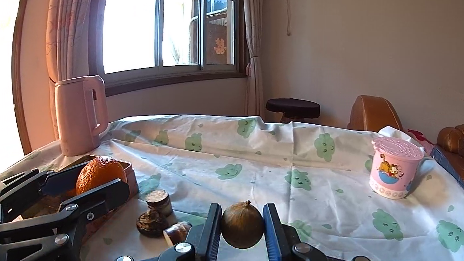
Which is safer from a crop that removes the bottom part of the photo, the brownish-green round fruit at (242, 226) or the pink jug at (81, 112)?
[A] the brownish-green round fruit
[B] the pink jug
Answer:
B
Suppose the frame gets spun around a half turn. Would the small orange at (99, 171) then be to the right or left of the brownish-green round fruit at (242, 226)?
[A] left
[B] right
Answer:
B
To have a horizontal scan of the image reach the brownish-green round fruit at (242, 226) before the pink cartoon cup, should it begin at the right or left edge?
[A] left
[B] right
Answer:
A
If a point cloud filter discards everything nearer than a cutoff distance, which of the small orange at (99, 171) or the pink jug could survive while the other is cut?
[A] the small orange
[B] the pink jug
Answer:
B
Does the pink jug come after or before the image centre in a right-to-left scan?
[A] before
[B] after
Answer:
B
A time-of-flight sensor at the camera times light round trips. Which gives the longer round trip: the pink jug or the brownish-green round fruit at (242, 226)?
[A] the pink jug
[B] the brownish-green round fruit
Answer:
A
